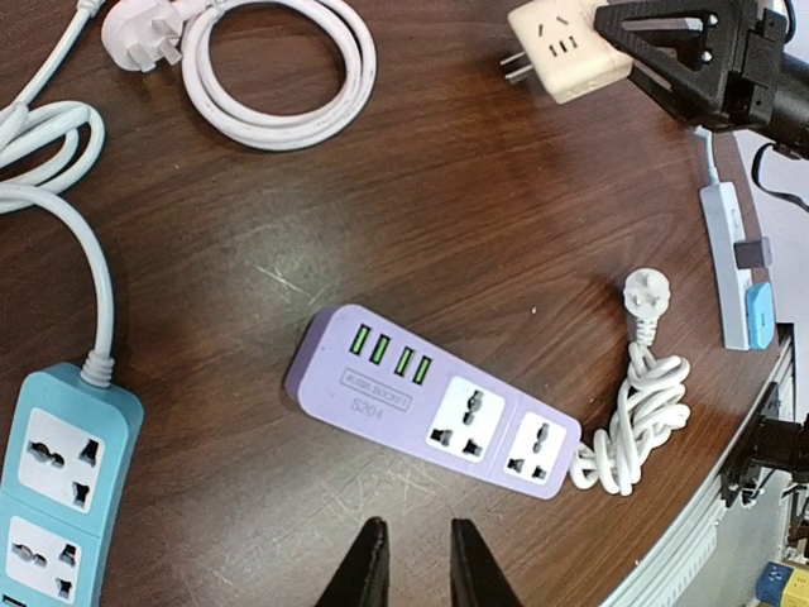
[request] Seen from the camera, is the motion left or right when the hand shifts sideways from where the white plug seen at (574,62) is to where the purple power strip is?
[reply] left
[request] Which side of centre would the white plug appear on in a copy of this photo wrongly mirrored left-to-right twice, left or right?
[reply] right
